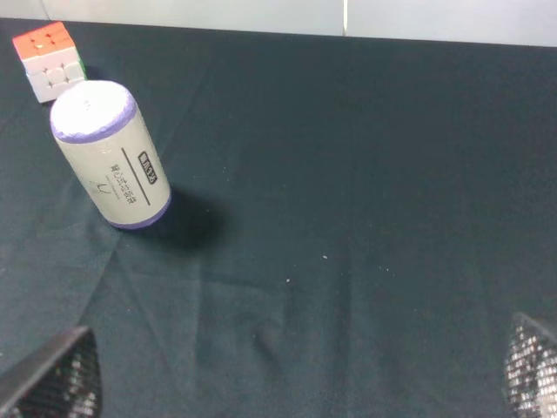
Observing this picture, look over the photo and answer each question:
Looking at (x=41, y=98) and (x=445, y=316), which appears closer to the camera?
(x=445, y=316)

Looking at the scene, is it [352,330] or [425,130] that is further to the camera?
[425,130]

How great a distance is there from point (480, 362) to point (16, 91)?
0.574 meters

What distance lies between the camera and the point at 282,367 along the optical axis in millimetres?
386

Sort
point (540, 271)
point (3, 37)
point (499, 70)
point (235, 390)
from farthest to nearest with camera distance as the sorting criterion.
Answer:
point (3, 37) > point (499, 70) > point (540, 271) > point (235, 390)

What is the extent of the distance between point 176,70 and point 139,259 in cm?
27.7

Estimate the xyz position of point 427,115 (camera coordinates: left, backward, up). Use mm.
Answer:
(-154, -558, 99)

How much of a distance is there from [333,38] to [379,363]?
1.399 ft

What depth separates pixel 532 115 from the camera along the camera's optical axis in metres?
0.549

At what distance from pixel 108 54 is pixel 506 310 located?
21.34 inches

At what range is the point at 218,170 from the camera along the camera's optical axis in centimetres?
52.4

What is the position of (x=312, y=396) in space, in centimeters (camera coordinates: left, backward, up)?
(-2.3, -37.1, -13.0)

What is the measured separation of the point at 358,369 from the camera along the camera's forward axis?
382 mm

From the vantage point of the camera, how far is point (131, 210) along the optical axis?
0.459m

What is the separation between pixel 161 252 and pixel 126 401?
12.9 cm

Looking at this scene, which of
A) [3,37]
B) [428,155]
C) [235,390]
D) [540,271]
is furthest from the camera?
[3,37]

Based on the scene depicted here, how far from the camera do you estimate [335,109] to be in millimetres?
574

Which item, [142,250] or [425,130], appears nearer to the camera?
[142,250]

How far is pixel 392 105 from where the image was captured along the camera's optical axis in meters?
0.572

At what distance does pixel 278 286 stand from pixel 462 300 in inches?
5.65

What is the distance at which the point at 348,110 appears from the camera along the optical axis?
57.2 cm

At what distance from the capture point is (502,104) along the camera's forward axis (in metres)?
0.563

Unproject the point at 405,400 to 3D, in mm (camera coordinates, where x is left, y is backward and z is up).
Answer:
(-85, -366, -130)
